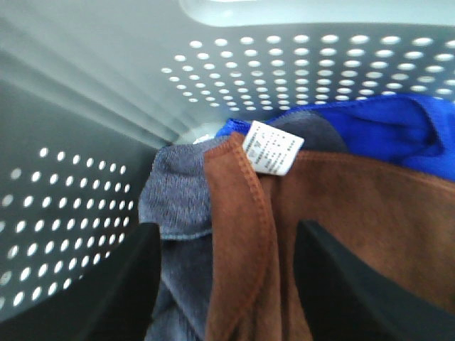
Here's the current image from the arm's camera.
how should u move the fingers to reach the bright blue cloth at column 384, row 131 (side, height, depth)
(Unit: mm)
Answer: right by 86 millimeters; up by 17 millimeters; forward by 79 millimeters
Horizontal alignment with the dark brown plush towel at column 355, row 235 requires moving which way, left or right?
Answer: right
Tell me how much farther the gripper must advance to line up with the dark brown plush towel at column 355, row 235. (Unit: mm)
Answer: 28 millimeters
Are you pointing at the grey cloth at column 174, row 199 closely enough that the miss is under 20 millimeters?
Answer: no
Along the approach direction, how far is the grey cloth at column 174, row 199 past the fingertips, in mm?
Answer: 70 millimeters
